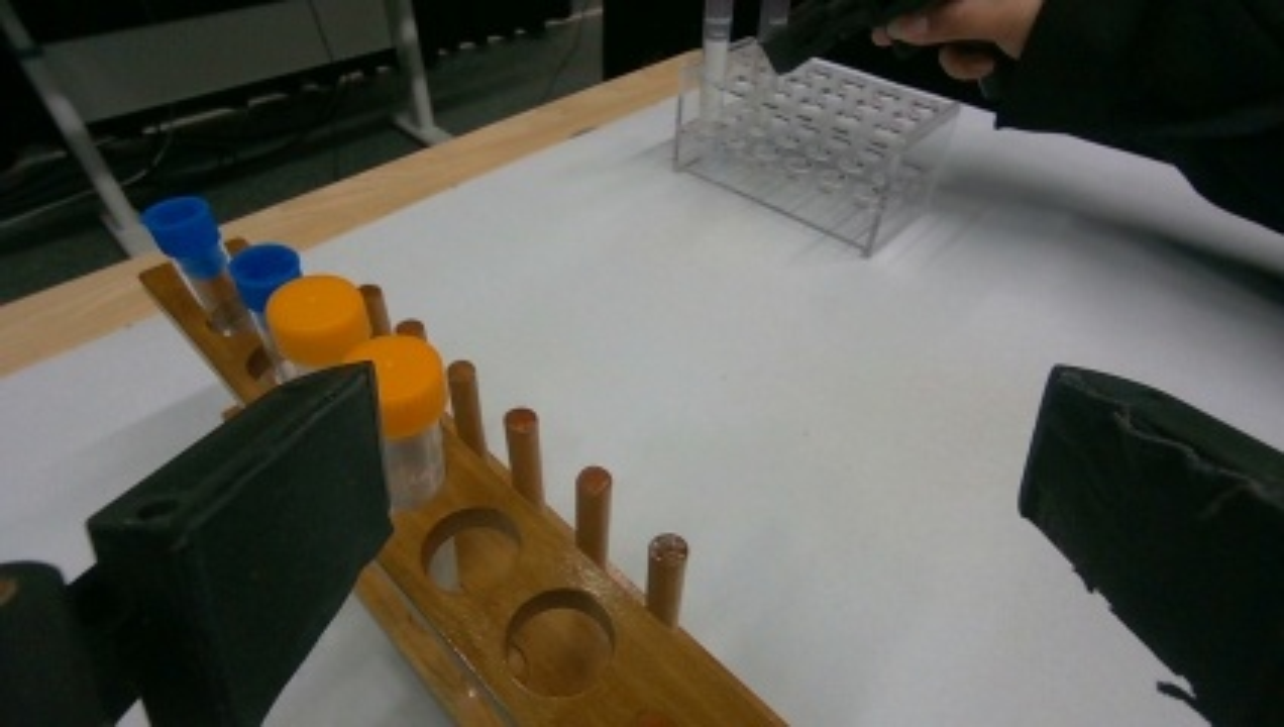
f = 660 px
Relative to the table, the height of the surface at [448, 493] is 8.6 centimeters.
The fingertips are 13.8 centimeters off the table.
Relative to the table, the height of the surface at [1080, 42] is 11.2 centimeters.
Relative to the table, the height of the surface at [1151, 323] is 0.0 centimeters.
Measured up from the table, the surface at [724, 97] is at 5.8 centimeters.
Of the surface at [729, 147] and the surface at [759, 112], the surface at [759, 112] is higher.
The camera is 22.2 centimeters above the table.
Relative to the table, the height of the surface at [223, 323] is 8.7 centimeters.
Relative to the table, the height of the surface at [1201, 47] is 11.9 centimeters.
